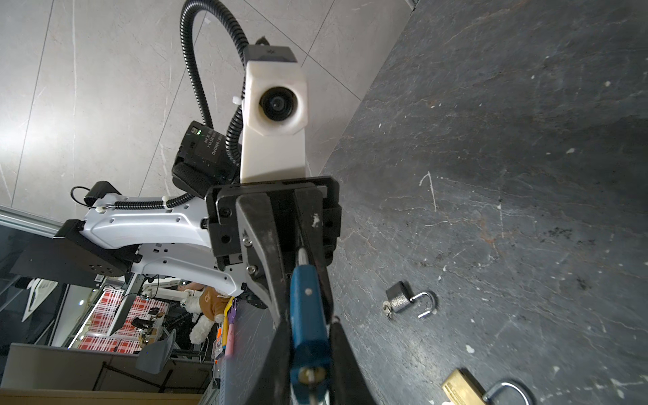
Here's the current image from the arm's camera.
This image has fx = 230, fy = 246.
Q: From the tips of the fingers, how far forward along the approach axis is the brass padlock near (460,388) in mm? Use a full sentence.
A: Counting only the direction the gripper points, the brass padlock near (460,388) is ahead of the jaw tips by 62 mm.
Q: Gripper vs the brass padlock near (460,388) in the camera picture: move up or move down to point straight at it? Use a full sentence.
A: In the camera picture, the vertical way to aim at the brass padlock near (460,388) is down.
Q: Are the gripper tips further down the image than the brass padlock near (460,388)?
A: No.
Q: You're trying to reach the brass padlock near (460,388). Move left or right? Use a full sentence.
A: Aligning the TCP with the brass padlock near (460,388) requires a shift to the right.
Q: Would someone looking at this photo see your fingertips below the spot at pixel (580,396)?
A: No.
